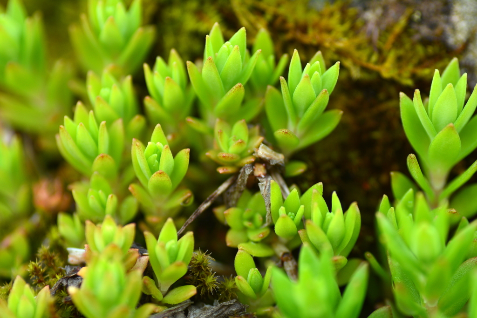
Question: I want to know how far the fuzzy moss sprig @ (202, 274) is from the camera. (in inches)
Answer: 4.1

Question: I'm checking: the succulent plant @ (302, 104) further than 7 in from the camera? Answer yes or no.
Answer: no

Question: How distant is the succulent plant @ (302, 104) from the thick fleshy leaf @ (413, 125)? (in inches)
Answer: 0.9

